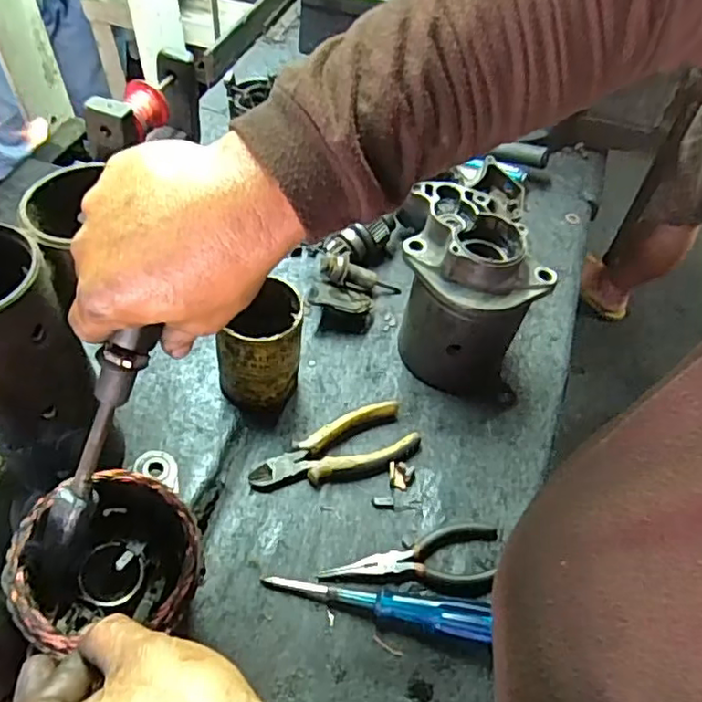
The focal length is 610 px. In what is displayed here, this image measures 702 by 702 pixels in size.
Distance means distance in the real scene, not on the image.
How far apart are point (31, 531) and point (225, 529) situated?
0.168m

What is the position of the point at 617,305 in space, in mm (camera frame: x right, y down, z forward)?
(786, -135, 1791)

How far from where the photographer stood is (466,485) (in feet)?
1.850

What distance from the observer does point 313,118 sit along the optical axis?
0.260 meters

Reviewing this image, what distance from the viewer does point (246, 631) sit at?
18.75 inches

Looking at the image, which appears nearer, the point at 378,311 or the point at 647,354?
the point at 378,311

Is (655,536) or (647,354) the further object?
(647,354)

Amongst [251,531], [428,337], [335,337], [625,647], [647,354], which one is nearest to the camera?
[625,647]

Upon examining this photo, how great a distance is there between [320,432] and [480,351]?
0.553ft

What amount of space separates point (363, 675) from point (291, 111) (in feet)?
1.336

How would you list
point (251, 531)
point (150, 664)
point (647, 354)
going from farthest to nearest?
1. point (647, 354)
2. point (251, 531)
3. point (150, 664)

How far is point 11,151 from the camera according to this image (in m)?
1.456

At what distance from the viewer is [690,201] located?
1324mm

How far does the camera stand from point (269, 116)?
0.272 meters

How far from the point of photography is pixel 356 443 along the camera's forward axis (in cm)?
58.3

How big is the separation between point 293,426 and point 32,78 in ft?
3.124

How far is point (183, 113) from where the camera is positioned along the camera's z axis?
2.479 ft

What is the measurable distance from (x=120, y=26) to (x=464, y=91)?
1247 mm

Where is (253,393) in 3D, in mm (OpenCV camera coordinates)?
(-91, 40, 563)

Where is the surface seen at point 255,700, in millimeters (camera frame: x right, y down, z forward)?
(-43, 156, 271)

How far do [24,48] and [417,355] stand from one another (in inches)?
38.06

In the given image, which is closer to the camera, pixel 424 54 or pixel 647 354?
pixel 424 54

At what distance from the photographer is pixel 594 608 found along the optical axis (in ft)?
0.856
